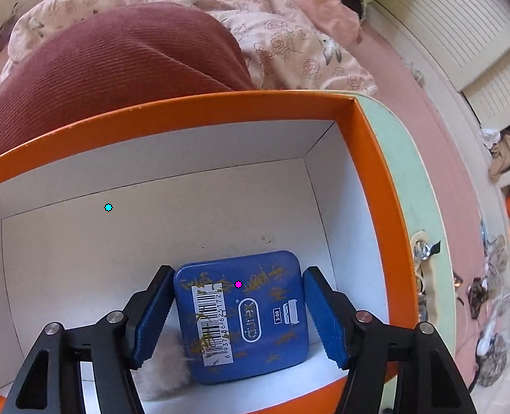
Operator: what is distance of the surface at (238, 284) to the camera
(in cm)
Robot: Around 11 cm.
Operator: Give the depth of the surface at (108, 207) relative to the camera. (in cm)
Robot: I'd estimate 12 cm.
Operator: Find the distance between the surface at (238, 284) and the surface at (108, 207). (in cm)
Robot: The distance is about 9 cm.
